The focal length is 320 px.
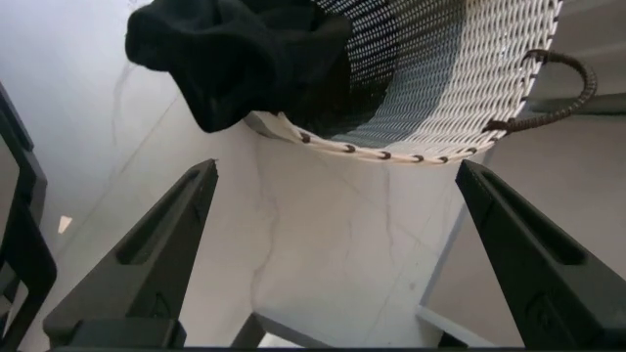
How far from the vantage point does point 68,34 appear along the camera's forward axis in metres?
0.499

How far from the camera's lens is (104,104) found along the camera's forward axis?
0.534m

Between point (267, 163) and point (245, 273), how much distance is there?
0.249 meters

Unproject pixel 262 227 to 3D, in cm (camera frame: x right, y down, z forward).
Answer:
(-11.0, 11.2, 70.9)

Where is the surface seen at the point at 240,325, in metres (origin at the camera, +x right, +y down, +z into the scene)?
(-0.161, 0.334, 0.710)

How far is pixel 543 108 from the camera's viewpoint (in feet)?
3.187

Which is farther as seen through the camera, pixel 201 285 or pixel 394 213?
pixel 394 213

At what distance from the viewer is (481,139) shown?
37.7 centimetres

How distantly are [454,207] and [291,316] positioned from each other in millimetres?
629

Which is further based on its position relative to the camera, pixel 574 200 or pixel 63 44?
pixel 574 200

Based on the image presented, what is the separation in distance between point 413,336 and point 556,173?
67.3 centimetres

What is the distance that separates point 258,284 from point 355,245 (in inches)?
10.91

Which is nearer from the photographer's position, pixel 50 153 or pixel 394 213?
pixel 50 153

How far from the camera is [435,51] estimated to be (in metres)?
0.573

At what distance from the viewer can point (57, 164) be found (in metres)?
0.512

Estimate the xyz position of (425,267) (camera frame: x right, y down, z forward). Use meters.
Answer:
(0.366, 0.290, 1.012)

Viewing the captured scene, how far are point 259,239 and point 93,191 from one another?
1.087 feet

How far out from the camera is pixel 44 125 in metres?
0.498

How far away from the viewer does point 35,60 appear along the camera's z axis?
19.00 inches

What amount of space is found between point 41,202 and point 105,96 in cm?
20.2

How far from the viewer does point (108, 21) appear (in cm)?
52.3
